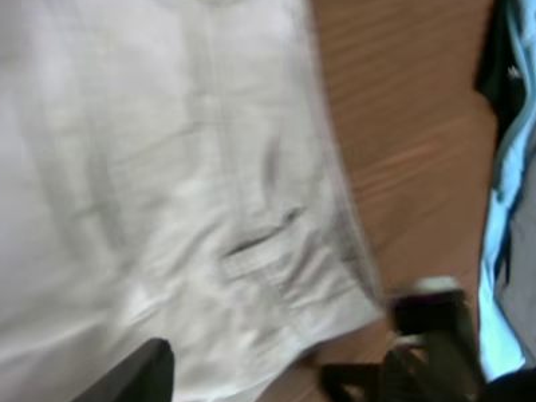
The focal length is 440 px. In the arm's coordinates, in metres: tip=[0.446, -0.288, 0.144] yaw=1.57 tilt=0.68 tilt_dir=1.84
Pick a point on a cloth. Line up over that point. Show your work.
Cloth: at (101, 207)
Spot straight below the gripper: (86, 205)
Offset right in the image ≈ 0.006 m
Offset up in the image ≈ -0.002 m
Image right, in the arm's axes = (cos(yaw), sin(yaw)) = (cos(1.57), sin(1.57)) = (0.001, 1.000)
Image up, in the arm's axes = (-sin(yaw), cos(yaw)) = (-1.000, 0.001)
Move = offset right * image right + offset up * image up = 0.006 * (0.001, 1.000) + (-0.002) * (-1.000, 0.001) = (0.002, 0.006) m
New position = tip + move = (0.446, -0.288) + (0.002, 0.006) = (0.448, -0.282) m
Length of the move = sqrt(0.002^2 + 0.006^2) = 0.006 m
Already lined up (within 0.02 m)? 0.006 < 0.02, so yes
